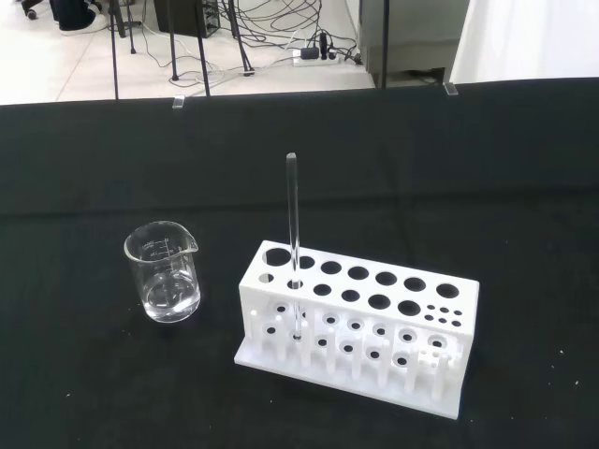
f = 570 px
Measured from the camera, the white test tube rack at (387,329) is 54.1 cm away.
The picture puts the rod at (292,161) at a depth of 45.4 cm.
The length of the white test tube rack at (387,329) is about 22.6 cm.
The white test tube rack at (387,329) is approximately 13.2 cm in width.
